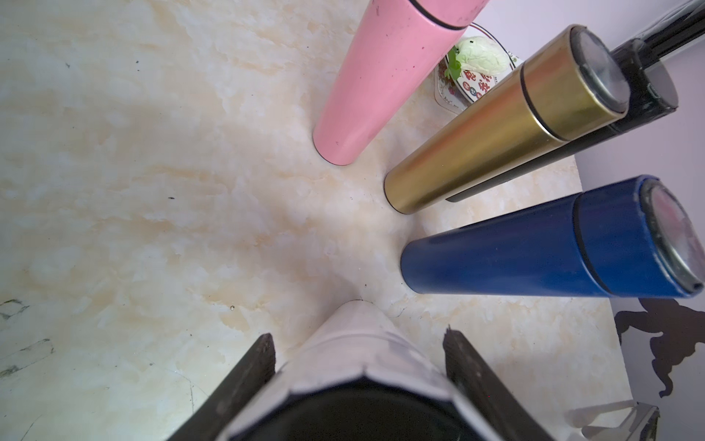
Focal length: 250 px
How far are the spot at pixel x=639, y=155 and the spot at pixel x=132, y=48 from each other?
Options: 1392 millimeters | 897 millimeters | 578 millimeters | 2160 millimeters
897 millimeters
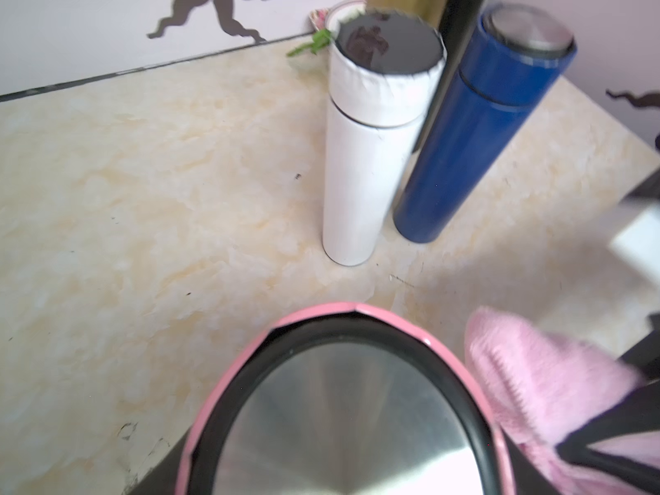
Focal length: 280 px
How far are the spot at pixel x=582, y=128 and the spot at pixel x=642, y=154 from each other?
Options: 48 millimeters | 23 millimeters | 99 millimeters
99 millimeters
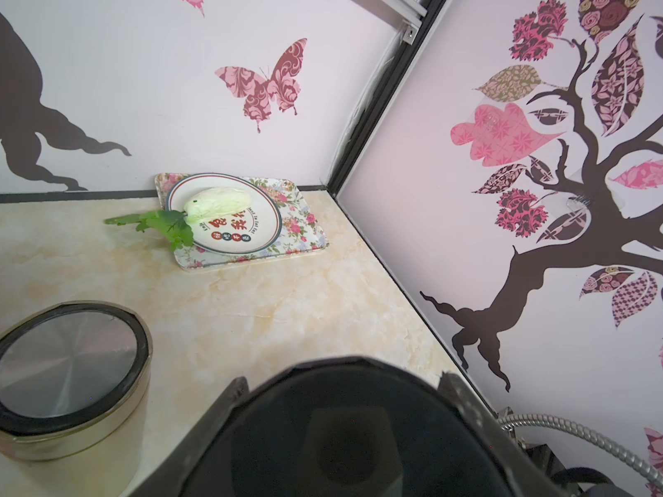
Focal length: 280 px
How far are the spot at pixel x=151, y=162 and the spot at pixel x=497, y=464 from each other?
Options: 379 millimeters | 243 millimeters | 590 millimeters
590 millimeters
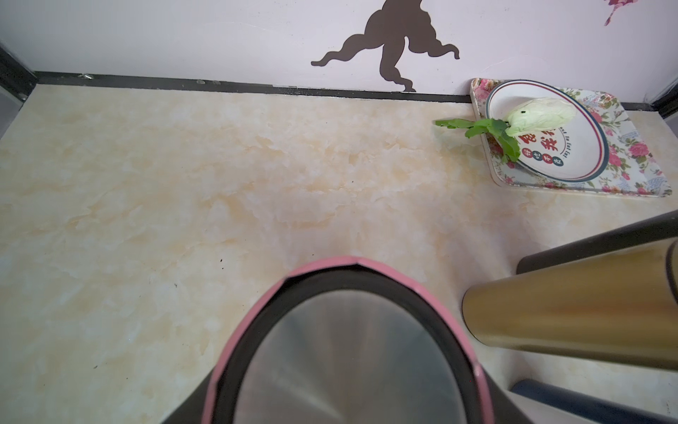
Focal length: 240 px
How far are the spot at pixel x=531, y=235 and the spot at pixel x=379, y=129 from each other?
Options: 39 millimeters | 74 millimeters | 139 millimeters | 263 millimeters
263 millimeters
